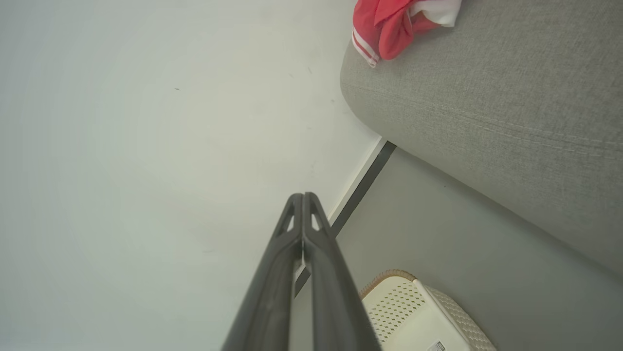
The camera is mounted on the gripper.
Guess how far the pale wall @ (146, 121) is from the lens. Use cm. Number only. 50.3
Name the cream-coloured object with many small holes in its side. It is a basket.
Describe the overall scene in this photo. A gripper with two grey fingers points into a room seen at a tilt, with a pale wall on the left and a grey floor. A grey fabric-covered piece of furniture is at the upper right with a red and white cloth item on it. Part of a cream-coloured basket with small holes is at the bottom.
I'm wondering how far pixel (291, 28) is from the pale wall @ (146, 121). Use cm. Number only. 36.9
i need the depth for pixel (276, 54)
Use cm. Number only. 51.8
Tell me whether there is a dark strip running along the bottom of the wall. Yes, there is.
